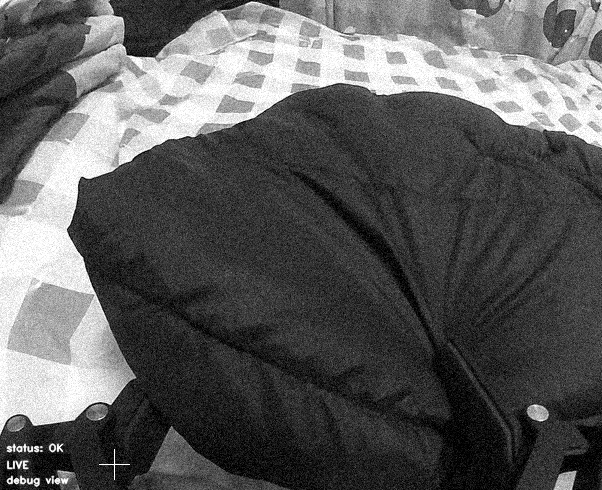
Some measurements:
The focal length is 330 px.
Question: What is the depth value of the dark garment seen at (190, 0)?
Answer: 62.5 centimetres.

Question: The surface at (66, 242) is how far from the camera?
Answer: 20.6 centimetres.

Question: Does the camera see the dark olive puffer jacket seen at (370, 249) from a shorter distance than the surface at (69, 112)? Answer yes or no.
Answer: Yes.

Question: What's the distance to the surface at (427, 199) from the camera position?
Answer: 13.3 centimetres.

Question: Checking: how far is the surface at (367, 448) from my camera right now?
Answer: 7.2 centimetres.

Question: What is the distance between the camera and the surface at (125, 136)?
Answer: 31.2 centimetres.

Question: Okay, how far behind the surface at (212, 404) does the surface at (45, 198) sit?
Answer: 14.8 centimetres.

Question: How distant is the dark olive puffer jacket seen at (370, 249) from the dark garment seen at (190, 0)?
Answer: 86.5 centimetres.

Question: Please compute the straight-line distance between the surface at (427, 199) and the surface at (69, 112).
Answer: 38.9 centimetres.

